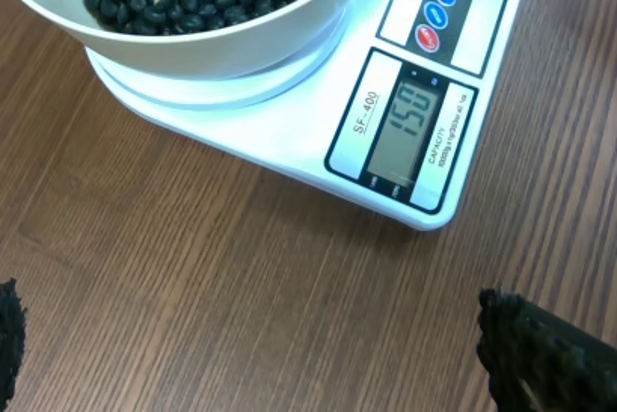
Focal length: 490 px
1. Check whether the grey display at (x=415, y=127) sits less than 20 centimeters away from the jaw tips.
Yes
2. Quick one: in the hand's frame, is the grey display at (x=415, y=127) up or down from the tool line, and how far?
Down 2.3 centimeters
